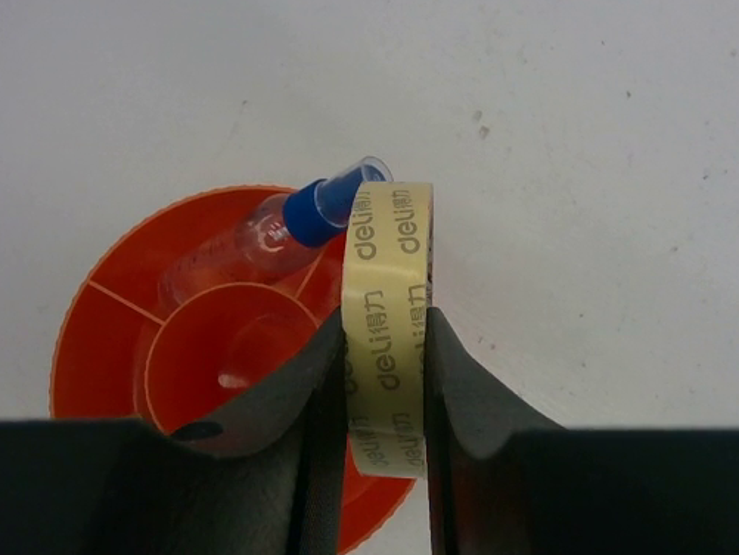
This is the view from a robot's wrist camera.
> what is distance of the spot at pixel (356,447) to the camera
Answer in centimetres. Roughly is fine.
Looks like 15 cm.
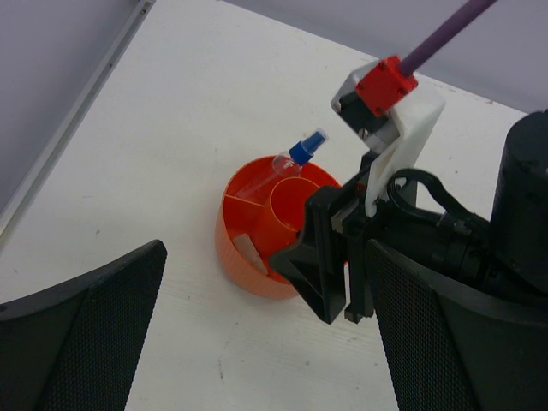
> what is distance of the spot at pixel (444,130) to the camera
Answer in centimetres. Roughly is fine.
Looks like 59 cm.
